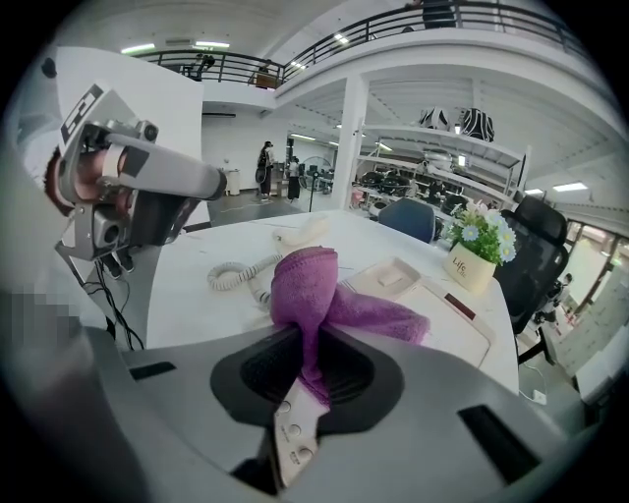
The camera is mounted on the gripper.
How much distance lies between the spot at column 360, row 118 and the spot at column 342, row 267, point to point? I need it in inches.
91.6 in
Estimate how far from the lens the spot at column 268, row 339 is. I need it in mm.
72 mm
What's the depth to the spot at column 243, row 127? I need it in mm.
3415 mm
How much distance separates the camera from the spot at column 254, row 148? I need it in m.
3.948 m
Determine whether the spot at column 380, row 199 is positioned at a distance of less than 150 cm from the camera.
no
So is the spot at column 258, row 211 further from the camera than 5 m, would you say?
no
